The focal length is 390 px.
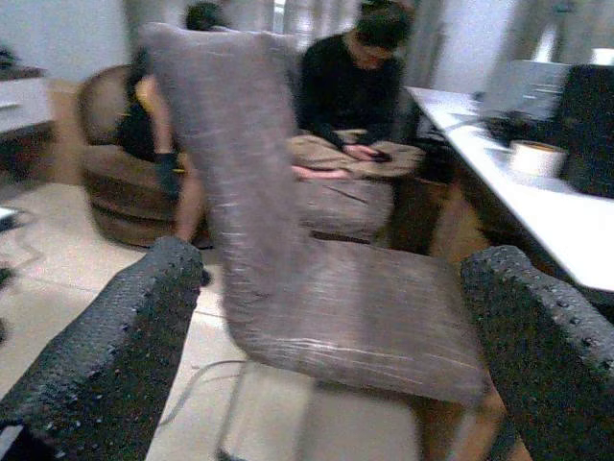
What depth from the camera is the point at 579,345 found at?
63 mm

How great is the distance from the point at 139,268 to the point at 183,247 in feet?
0.04

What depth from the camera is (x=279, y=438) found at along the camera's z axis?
0.93 meters

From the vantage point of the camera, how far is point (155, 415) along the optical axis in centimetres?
7.5

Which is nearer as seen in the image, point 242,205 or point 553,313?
point 553,313

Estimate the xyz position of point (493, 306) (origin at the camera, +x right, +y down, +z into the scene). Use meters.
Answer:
(0.041, 0.018, 0.086)

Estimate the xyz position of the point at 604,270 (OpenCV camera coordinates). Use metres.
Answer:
(0.310, 0.045, 0.403)

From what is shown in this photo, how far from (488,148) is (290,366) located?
0.61 metres

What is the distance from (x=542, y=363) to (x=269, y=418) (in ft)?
3.38

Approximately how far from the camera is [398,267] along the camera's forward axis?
2.900 feet

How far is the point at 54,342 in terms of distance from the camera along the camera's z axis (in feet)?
0.20

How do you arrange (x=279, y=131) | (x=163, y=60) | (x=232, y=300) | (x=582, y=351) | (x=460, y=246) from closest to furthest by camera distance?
(x=582, y=351)
(x=163, y=60)
(x=232, y=300)
(x=279, y=131)
(x=460, y=246)

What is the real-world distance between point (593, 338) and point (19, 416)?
85 mm

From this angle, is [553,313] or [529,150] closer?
[553,313]

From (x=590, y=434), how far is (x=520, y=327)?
20mm

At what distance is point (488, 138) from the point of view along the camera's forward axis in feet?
2.97

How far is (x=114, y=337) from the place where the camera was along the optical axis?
61 mm

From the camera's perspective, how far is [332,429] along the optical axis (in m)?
0.97

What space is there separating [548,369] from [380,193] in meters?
1.20

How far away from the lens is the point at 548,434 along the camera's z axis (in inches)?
2.75

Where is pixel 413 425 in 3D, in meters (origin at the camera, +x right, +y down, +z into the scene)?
(0.271, 0.511, 0.995)

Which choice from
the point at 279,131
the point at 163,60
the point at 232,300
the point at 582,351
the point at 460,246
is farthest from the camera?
the point at 460,246

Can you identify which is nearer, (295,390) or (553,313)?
(553,313)
